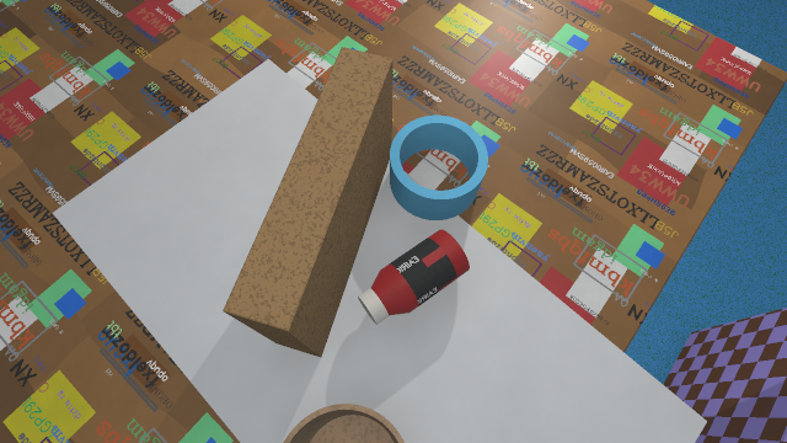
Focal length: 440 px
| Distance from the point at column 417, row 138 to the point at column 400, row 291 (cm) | 16.7 centimeters |
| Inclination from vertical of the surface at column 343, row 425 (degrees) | 89° |
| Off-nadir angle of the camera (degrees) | 23° |
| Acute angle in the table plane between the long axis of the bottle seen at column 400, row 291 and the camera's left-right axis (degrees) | 36° |
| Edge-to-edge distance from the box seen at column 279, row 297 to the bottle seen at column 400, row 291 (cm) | 1.7 centimeters |
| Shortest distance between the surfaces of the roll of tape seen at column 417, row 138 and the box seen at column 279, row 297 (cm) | 0.5 centimeters |
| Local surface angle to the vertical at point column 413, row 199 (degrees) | 1° |
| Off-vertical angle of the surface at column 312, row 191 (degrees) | 90° |
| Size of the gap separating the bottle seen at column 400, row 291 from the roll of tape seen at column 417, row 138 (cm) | 2.2 centimeters |
